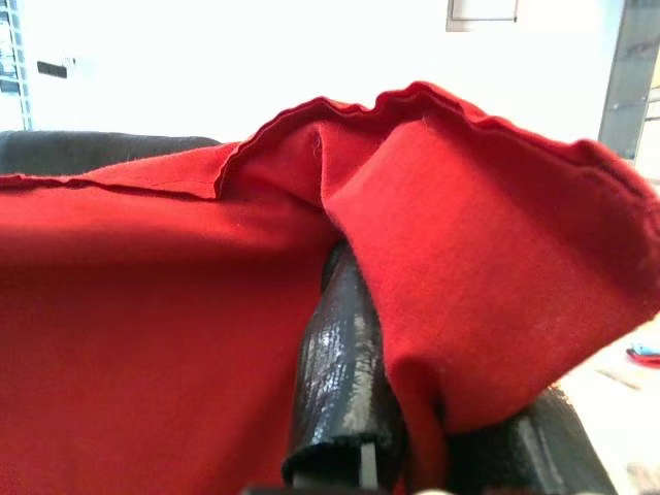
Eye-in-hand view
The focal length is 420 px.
Depth comparison between the point at (455,112) and the point at (124,221): which is farther? Use a full sentence.
Answer:
Between the point at (124,221) and the point at (455,112), the one that lies farther from the camera is the point at (124,221).
Estimate the distance between the camera and the point at (305,126). Roughly is fine. Use a full sentence.
Answer:
The point at (305,126) lies at roughly 8cm from the camera.
How much distance separates the camera from the point at (71,440)? Roughly is fine. Use a full sentence.
Answer:
The camera's distance to the point at (71,440) comes out to 10cm.
For this image, determine the depth of the point at (305,230). Roughly is fine. Use a full sentence.
Answer:
The point at (305,230) has a depth from the camera of 9cm.
